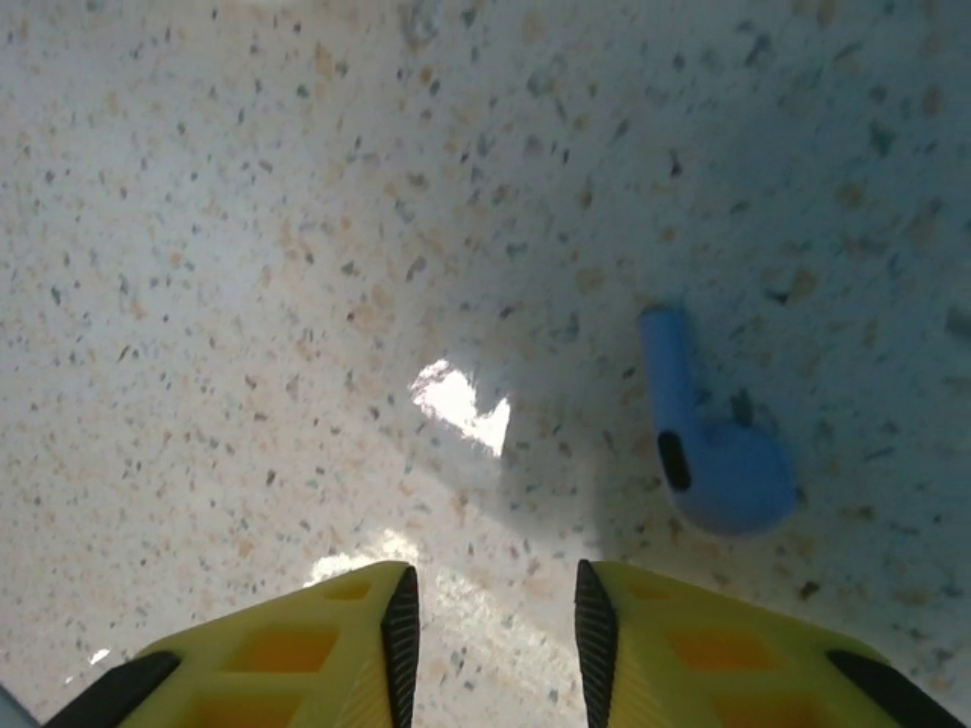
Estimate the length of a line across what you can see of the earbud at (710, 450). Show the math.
Actual span: about 2.7 cm
Opposite edges: (647, 365), (768, 528)
Apparent span = sqrt((768 - 647)^2 + (528 - 365)^2) = 203 px
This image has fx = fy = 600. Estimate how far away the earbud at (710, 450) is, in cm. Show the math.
Depth = focal length * actual span / apparent span = 600 * 2.7 / 203 = 8.0 cm
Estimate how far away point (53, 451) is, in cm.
16.6
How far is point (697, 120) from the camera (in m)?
0.075
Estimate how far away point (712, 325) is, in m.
0.081
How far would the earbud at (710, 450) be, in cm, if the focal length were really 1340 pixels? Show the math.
Depth = focal length * actual span / apparent span = 1340 * 2.7 / 203 = 17.8 cm
